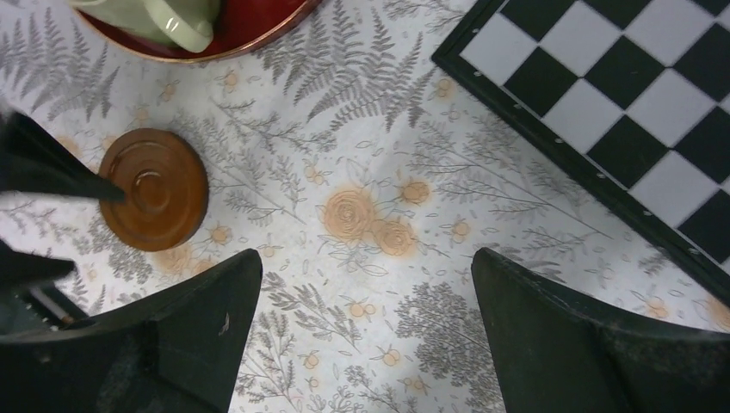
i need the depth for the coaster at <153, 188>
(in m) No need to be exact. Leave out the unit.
0.33
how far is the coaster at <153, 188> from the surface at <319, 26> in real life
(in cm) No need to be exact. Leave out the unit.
20
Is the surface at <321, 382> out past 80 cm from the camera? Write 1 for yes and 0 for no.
0
